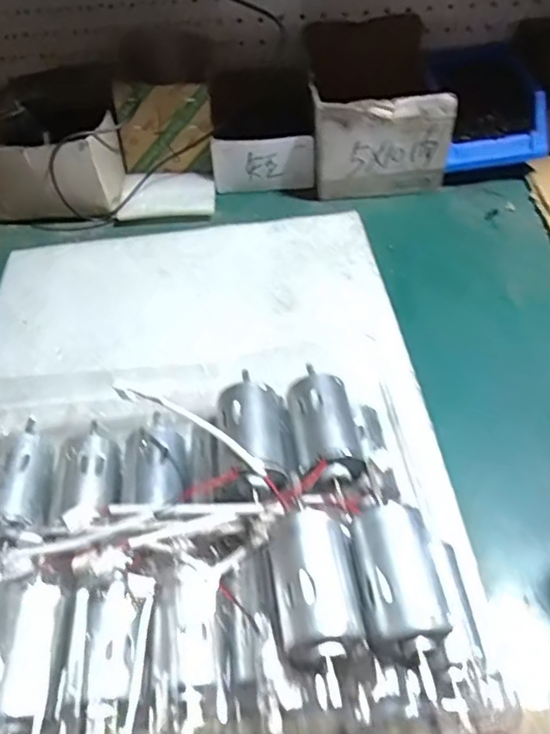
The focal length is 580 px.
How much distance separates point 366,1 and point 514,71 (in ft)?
0.581

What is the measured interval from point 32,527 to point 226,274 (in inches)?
11.73

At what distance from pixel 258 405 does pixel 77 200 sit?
36.2 centimetres

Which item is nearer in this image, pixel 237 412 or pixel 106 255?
pixel 237 412

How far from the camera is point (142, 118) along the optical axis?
0.604 meters

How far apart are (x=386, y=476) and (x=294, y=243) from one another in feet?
0.939

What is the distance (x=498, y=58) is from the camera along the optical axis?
0.649m

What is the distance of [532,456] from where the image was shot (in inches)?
17.51

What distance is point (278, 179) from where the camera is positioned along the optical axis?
25.54 inches

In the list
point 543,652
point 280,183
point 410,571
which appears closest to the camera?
point 410,571

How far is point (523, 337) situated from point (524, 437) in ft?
0.349

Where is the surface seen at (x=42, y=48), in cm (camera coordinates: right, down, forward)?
(-27.4, -37.4, 68.2)

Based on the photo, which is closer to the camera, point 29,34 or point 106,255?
point 106,255

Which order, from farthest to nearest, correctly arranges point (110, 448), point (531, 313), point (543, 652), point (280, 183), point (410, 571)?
point (280, 183) > point (531, 313) > point (110, 448) > point (543, 652) > point (410, 571)

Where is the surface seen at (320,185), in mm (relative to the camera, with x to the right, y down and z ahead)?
(49, -196, 628)

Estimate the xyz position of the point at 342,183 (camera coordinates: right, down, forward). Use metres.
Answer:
(0.072, -0.197, 0.623)

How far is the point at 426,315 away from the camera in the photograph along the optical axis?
0.537 meters

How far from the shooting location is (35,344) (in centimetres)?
52.9

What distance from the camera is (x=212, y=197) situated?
0.636m

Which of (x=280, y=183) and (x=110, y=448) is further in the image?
(x=280, y=183)

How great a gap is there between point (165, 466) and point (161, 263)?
25.9 centimetres

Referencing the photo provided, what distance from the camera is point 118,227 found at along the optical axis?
0.624m

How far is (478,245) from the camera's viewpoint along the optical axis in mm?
584
